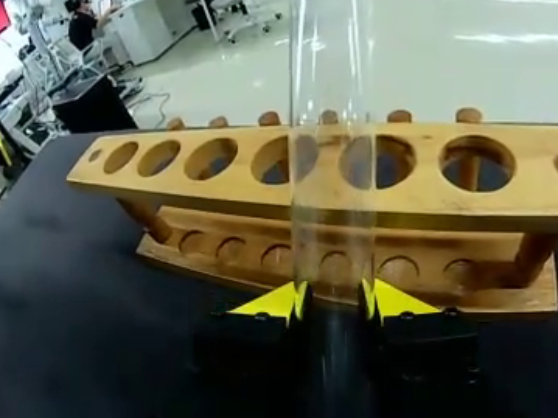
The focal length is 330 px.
> I want to know how far the spot at pixel <490, 322> is from the camera. Measure in m. Digits only.
0.12
> Straight-line distance, the spot at pixel <540, 47> to the spot at pixel <317, 325> in m? Digits only.
2.29
> What's the range from the camera to the spot at pixel <100, 16> in m? Digits only.
2.87
> Depth ordering question: the spot at pixel <317, 325> in front of the spot at pixel <540, 47> relative to the camera? Answer yes or no.
yes
> I need to know: is the spot at pixel <92, 59> nearer the camera than the spot at pixel <544, 316> is? Answer yes or no.
no
> What's the depth of the spot at pixel <199, 13> in this frame in m? Digits only.
3.03
